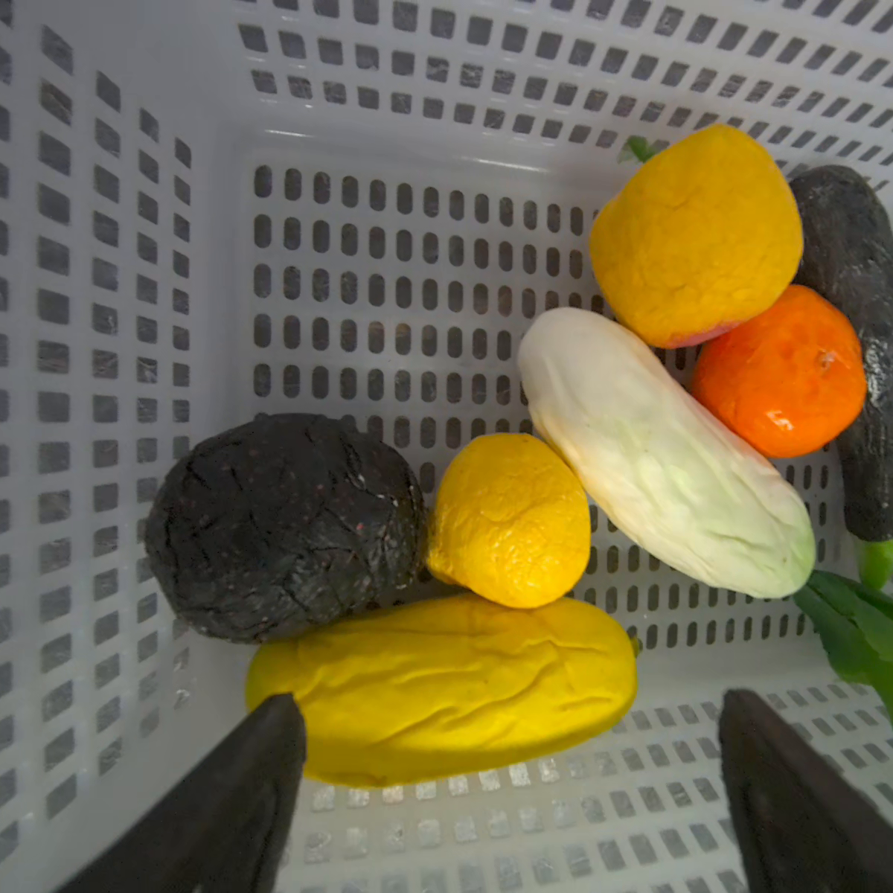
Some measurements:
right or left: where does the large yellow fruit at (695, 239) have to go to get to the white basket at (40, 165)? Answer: left
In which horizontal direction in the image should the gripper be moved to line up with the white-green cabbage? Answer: right
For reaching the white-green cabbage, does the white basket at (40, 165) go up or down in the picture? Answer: down
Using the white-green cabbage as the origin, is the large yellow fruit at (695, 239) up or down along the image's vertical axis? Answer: up
